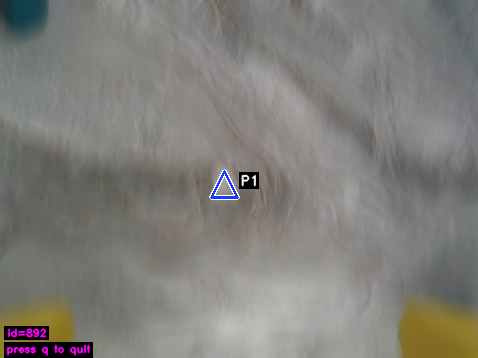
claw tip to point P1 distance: 5 inches
